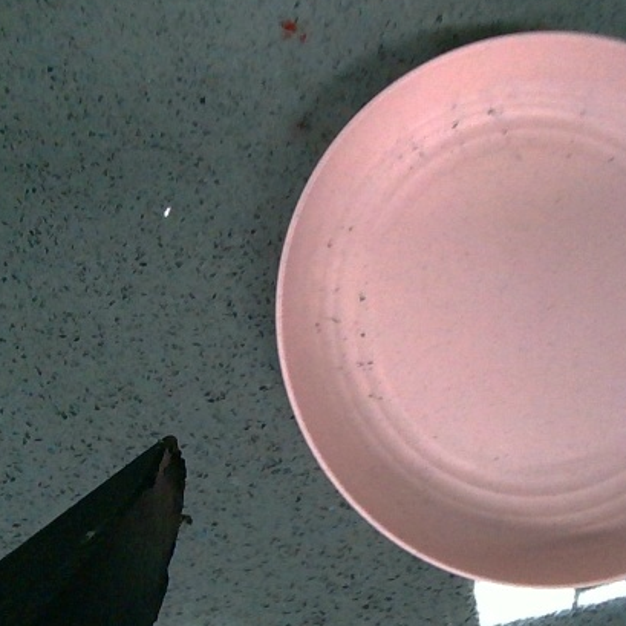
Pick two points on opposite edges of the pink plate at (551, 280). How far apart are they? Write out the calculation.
True span: about 22.5 cm
Edge pixels: (549, 34), (549, 585)
Span in the image = 585 - 34 = 551 px
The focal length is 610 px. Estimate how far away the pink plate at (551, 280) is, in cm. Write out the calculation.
Depth = focal length * true span / span in the image = 610 * 22.5 / 551 = 24.9 cm
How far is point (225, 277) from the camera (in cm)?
26.7
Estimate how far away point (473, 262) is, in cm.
27.4
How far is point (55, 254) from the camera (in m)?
0.26
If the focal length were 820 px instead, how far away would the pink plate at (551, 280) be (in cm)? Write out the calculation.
Depth = focal length * true span / span in the image = 820 * 22.5 / 551 = 33.5 cm
